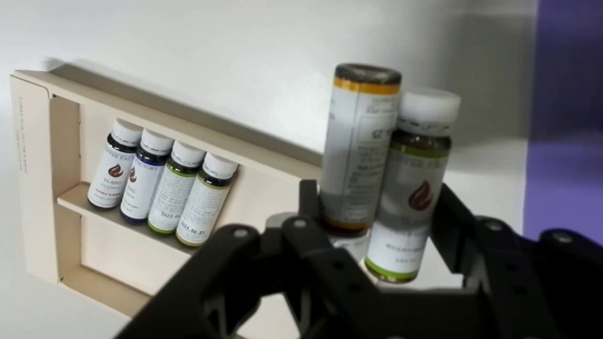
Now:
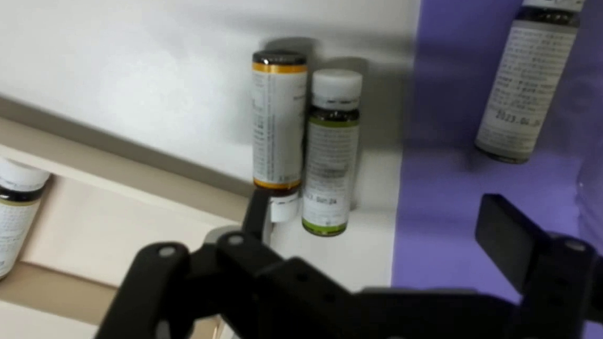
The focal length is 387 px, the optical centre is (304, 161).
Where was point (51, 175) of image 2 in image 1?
[237, 168]
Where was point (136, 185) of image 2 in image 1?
[295, 174]
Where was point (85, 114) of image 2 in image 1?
[260, 123]
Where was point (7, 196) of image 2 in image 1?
[210, 182]
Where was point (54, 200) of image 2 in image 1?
[238, 186]
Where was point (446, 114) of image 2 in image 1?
[570, 107]
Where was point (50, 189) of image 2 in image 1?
[236, 178]
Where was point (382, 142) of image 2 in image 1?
[505, 137]
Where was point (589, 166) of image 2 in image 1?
out of view
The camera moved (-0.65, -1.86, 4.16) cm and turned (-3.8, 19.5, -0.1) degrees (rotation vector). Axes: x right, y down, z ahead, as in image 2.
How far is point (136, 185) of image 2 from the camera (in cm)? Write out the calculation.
Same point in image 1: (295, 174)
Lens distortion: small
Without the rotation = (295, 174) rotated by (3.8, -19.5, 0.1) degrees = (157, 148)
Shift in y = 148 − 185 = -37 px
Pixels from centre = 148 − 161 = -13 px
Depth = (focal length × move down − pixels from centre × move ahead) / shift = (387 × (-1.86) − (-13) × 4.16) / (-37) = (-719.82 − (-54.08)) / (-37) = -665.74 / (-37) = 18.0 cm
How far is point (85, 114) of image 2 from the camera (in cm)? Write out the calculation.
Same point in image 1: (260, 123)
Lens distortion: small
Without the rotation = (260, 123) rotated by (3.8, -19.5, 0.1) degrees = (114, 91)
Shift in x = 114 − 85 = 29 px
Pixels from centre = 114 − 304 = -190 px
Depth = (focal length × move right − pixels from centre × move ahead) / shift = (387 × (-0.65) − (-190) × 4.16) / 29 = (-251.55 − (-790.4)) / 29 = 538.85 / 29 = 18.6 cm
